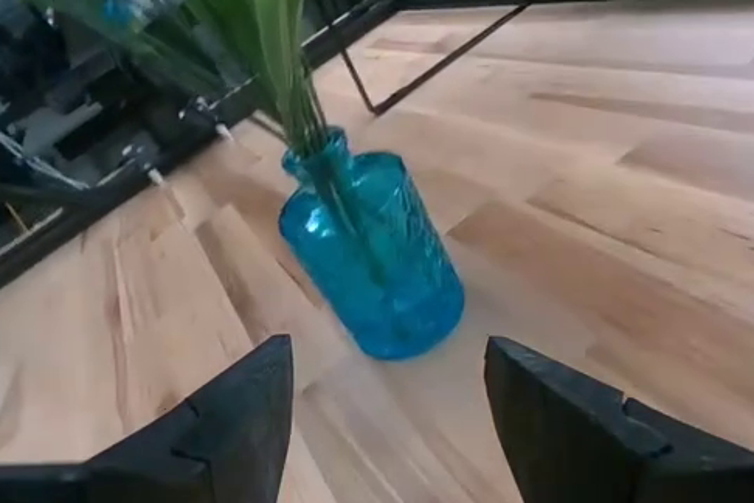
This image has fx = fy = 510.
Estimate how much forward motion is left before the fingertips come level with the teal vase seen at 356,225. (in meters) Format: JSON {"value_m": 0.103}
